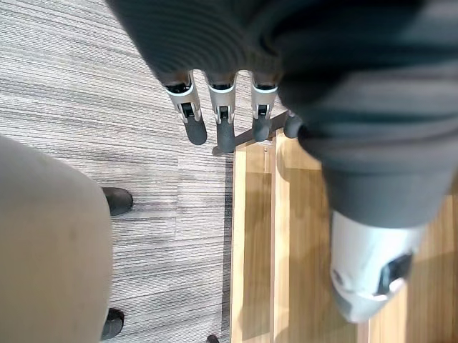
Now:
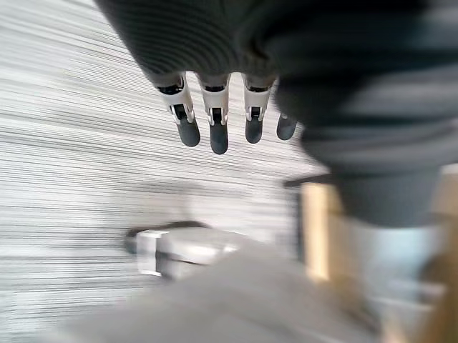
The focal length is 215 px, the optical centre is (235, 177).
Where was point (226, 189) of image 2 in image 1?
[154, 157]
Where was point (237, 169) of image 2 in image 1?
[165, 137]
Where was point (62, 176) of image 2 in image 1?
out of view
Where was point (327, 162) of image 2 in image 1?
on the gripper
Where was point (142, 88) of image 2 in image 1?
[47, 46]
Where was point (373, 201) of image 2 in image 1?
on the gripper
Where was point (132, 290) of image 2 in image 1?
hidden
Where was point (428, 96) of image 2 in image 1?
on the gripper
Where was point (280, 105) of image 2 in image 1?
on the gripper
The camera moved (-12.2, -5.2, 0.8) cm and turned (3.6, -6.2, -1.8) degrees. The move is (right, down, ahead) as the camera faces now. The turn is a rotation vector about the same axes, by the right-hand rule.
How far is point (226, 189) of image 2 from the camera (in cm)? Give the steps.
Match in image 1: (154, 157)
Lens distortion: small
Without the rotation = (154, 157) rotated by (-3.6, 6.2, 1.8) degrees = (180, 169)
Shift in x = 180 − 226 = -46 px
Pixels from centre = 180 − 235 = -55 px
Depth = (focal length × move right − pixels from centre × move ahead) / shift = (215 × (-12.2) − (-55) × 0.8) / (-46) = (-2623 − (-44)) / (-46) = -2579 / (-46) = 56.1 cm
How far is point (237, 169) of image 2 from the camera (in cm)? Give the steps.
Match in image 1: (165, 137)
Lens distortion: small
Without the rotation = (165, 137) rotated by (-3.6, 6.2, 1.8) degrees = (192, 150)
Shift in x = 192 − 237 = -45 px
Pixels from centre = 192 − 235 = -43 px
Depth = (focal length × move right − pixels from centre × move ahead) / shift = (215 × (-12.2) − (-43) × 0.8) / (-45) = (-2623 − (-34.4)) / (-45) = -2588.6 / (-45) = 57.5 cm
